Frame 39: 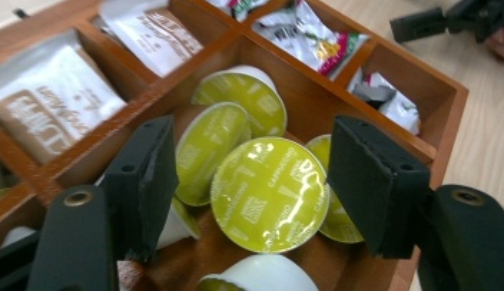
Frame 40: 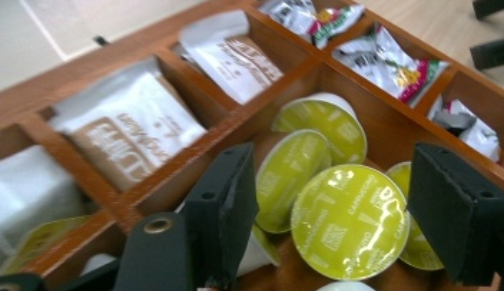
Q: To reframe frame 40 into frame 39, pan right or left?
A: right
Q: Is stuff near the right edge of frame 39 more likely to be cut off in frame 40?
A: yes
